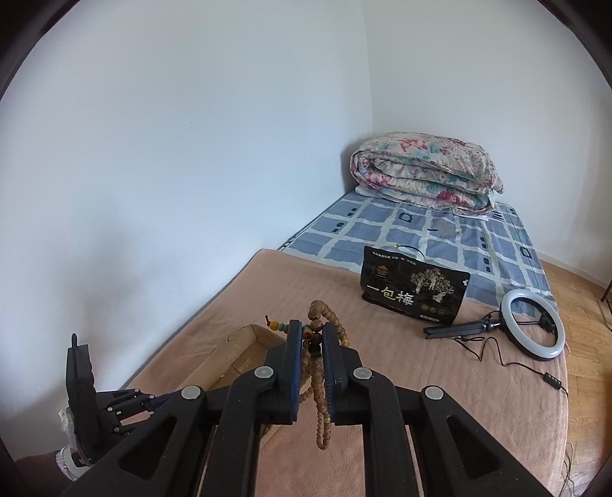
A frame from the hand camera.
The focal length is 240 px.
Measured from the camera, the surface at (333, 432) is 13 inches away.
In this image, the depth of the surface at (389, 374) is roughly 16 inches.
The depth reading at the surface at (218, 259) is 24 inches.
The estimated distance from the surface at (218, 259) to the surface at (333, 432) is 20 inches.
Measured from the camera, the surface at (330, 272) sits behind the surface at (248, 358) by 8 inches.
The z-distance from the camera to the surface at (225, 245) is 24 inches.
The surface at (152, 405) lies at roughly 8 inches from the camera.
